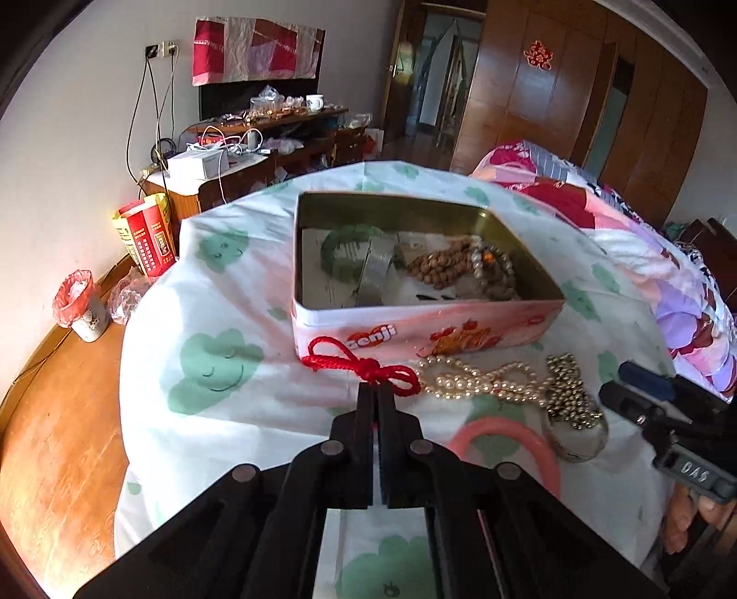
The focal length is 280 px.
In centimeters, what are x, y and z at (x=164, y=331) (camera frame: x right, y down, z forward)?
(-13.3, 0.9, 14.7)

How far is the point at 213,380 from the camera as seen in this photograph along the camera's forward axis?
136mm

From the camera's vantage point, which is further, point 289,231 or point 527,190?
point 527,190

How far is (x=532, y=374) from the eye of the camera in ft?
0.594

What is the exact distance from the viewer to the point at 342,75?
1607mm

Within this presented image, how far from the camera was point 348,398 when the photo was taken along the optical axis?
0.501 ft

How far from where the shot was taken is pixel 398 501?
0.064 meters

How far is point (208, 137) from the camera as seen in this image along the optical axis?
93.3cm

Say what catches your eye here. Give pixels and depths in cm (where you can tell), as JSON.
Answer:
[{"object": "red bag", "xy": [148, 240], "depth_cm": 83.8}, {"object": "green bangle", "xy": [339, 240]}, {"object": "red cord", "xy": [364, 367]}, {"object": "pink tin box", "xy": [429, 325], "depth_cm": 15.6}, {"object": "cluttered wooden desk", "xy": [258, 138], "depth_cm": 92.8}, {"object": "silver bangle", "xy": [379, 272]}]

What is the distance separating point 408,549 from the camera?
0.094m

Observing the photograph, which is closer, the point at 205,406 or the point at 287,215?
the point at 205,406

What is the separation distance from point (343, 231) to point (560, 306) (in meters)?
0.190

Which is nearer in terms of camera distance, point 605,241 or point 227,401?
point 227,401

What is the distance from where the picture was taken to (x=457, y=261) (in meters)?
0.226

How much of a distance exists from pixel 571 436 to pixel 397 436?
0.154 meters

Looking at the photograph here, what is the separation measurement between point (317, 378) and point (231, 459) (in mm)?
68

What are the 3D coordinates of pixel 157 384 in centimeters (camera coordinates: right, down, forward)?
(-12.4, 3.9, 12.6)

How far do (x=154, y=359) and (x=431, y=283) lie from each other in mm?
208
